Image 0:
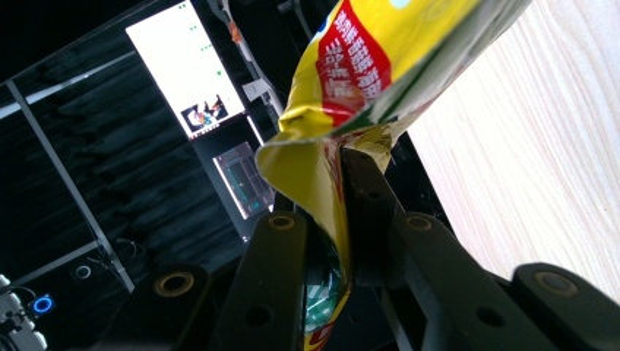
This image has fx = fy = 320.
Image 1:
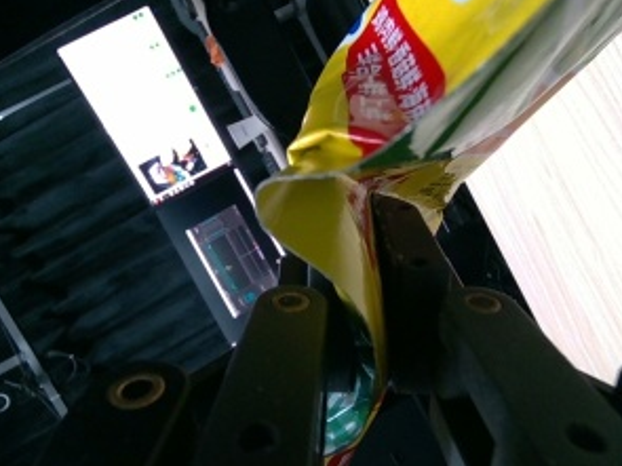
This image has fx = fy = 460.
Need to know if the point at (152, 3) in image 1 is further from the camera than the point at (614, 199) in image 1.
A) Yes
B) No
A) Yes
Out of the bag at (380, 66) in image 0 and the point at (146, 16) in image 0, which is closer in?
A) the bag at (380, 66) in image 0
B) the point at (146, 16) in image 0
A) the bag at (380, 66) in image 0
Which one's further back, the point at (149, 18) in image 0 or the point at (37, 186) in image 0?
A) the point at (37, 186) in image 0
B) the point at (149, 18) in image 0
A) the point at (37, 186) in image 0
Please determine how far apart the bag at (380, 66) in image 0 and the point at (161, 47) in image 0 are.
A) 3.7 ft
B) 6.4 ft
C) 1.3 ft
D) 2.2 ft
B) 6.4 ft
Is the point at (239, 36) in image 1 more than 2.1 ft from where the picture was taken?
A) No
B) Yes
B) Yes
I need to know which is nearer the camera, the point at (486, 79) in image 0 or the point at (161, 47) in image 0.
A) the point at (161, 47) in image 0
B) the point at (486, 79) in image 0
B) the point at (486, 79) in image 0
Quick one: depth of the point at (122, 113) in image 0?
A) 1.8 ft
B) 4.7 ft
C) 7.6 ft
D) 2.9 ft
C) 7.6 ft
